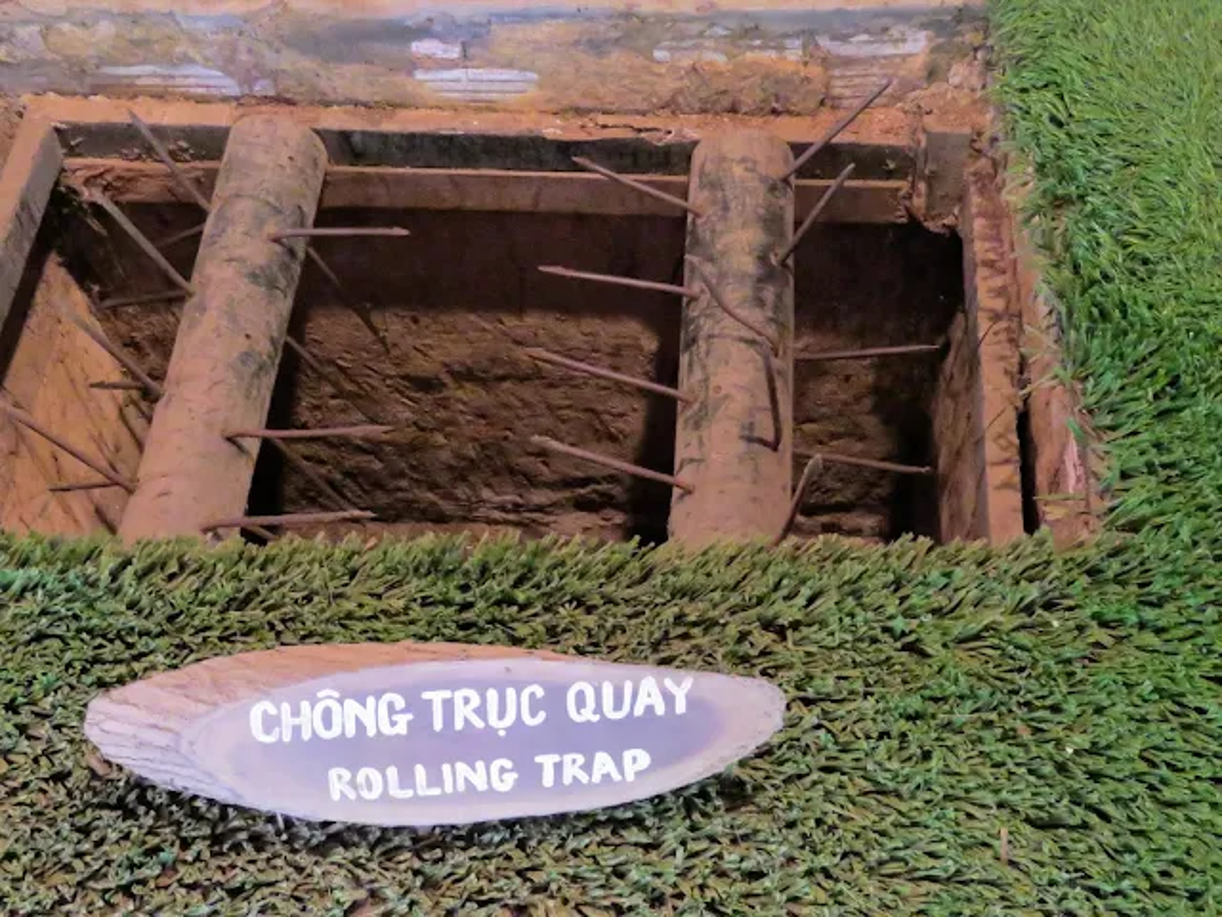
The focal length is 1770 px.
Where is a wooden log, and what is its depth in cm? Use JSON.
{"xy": [228, 331], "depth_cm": 238.8}
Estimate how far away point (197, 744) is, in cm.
187.0
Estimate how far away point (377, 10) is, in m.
2.563
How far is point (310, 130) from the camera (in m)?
2.613
